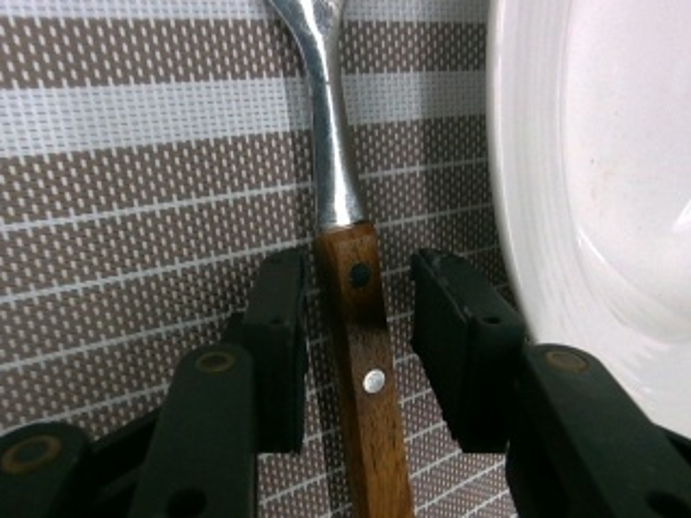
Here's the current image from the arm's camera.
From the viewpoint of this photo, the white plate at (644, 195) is 16 cm away.
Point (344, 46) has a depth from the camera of 10 cm.
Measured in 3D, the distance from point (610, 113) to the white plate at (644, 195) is 3 cm.
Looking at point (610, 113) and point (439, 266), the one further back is point (610, 113).
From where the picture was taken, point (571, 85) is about 13 cm away.
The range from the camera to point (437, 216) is 13 cm.
